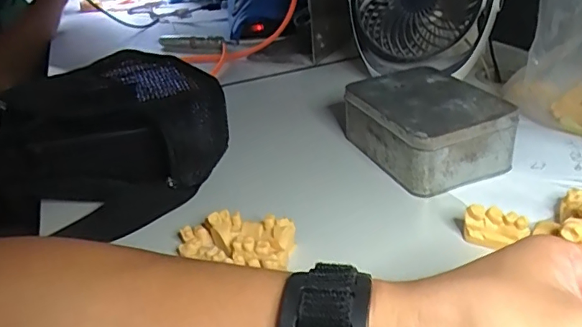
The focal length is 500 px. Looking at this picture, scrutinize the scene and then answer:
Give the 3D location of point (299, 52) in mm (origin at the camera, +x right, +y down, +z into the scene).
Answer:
(11, -152, 677)

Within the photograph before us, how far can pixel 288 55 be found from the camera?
0.683 m

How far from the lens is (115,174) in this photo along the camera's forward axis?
386 millimetres

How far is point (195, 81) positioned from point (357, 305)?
32.5 cm

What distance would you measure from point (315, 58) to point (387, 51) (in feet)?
0.425

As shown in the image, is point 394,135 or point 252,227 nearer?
point 252,227

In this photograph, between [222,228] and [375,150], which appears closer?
[222,228]

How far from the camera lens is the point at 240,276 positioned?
0.743 feet

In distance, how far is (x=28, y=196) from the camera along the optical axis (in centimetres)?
40.6

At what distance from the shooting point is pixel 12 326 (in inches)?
8.22

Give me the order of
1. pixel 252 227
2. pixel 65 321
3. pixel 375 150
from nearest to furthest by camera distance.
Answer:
pixel 65 321, pixel 252 227, pixel 375 150

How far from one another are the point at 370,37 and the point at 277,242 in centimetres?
29.8

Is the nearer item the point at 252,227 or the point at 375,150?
the point at 252,227

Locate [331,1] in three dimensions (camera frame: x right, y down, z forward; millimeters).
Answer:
(52, -212, 649)

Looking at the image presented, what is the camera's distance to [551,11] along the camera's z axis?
0.372 meters

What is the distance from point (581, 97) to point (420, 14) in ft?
0.575

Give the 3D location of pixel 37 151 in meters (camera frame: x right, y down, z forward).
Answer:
(-0.206, -0.009, 0.403)

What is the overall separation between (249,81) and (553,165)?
1.190 ft

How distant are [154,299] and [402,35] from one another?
1.342 feet

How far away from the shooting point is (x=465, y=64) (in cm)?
51.4

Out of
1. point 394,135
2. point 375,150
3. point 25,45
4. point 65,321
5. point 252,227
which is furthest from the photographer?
point 25,45

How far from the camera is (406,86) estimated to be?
431mm

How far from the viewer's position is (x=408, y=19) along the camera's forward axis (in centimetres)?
52.1
